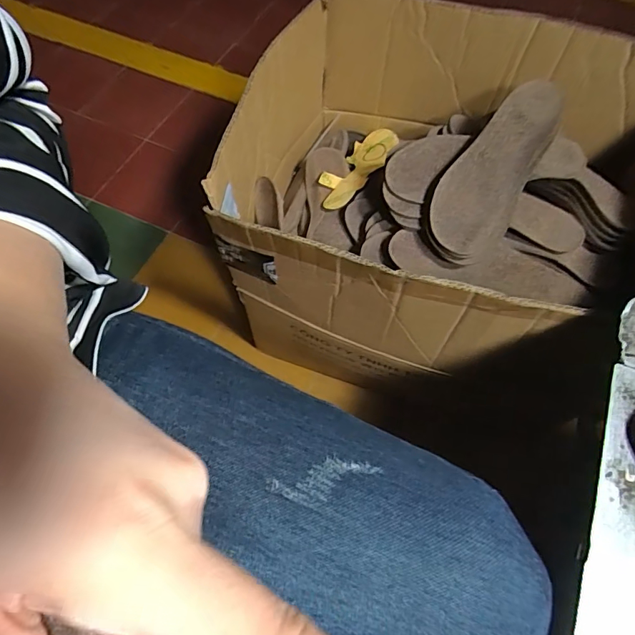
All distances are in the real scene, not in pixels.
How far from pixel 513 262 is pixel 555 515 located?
0.431 meters

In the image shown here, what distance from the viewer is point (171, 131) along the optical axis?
105.8cm

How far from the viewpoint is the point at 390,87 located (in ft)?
2.317

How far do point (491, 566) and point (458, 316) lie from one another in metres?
0.231

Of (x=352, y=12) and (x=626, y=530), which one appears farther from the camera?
(x=352, y=12)

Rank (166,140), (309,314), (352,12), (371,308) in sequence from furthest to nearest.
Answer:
1. (166,140)
2. (352,12)
3. (309,314)
4. (371,308)

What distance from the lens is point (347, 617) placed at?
0.252 meters

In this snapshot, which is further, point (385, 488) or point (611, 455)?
point (611, 455)

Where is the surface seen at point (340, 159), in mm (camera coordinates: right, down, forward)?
(35, -242, 691)

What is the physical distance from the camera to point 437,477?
0.926ft

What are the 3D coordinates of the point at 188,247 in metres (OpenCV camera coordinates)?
(-0.270, -0.148, 0.942)

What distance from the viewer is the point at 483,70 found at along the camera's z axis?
63.9 centimetres

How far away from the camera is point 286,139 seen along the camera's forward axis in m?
0.694

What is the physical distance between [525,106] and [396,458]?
0.482m

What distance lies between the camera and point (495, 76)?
25.30 inches

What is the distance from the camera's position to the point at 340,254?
40.6 centimetres

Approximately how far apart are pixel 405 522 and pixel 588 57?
0.635m

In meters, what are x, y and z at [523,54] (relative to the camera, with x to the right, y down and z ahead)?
(0.276, -0.353, 0.604)

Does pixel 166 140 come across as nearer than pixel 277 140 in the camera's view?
No

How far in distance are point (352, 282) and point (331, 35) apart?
0.432 meters

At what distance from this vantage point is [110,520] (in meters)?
0.092

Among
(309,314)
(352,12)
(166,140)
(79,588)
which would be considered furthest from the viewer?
(166,140)

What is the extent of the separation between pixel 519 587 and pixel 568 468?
1.706 ft
